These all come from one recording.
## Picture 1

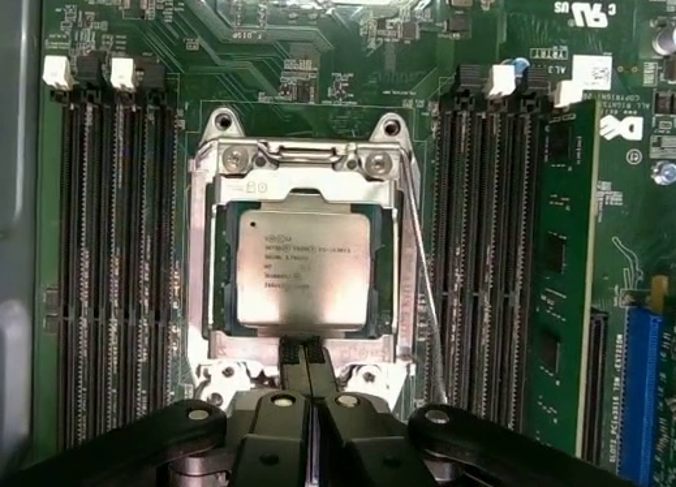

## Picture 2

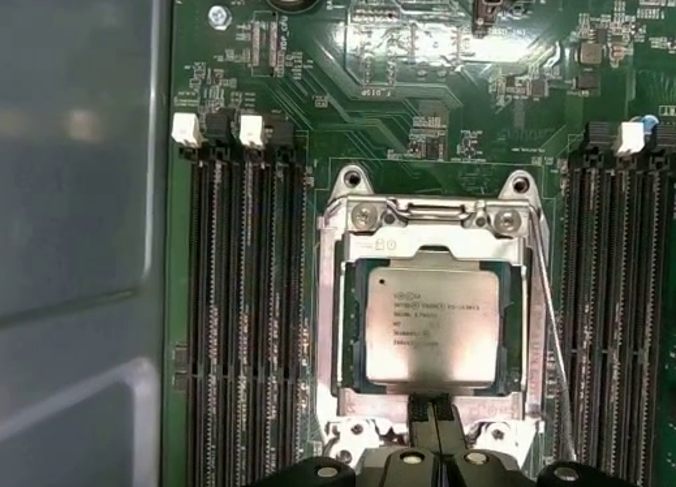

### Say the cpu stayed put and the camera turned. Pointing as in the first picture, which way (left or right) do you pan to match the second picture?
Left

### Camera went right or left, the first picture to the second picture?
Left

